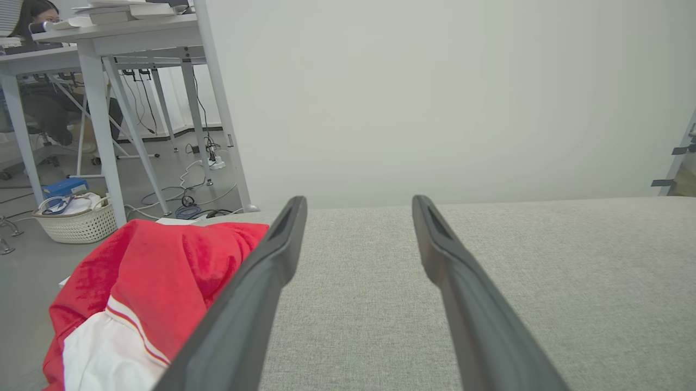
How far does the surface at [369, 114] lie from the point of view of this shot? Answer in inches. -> Approximately 25.6 inches.
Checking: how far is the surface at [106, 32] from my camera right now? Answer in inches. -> Its depth is about 27.8 inches.
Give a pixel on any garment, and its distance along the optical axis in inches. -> [157, 282], 9.0 inches
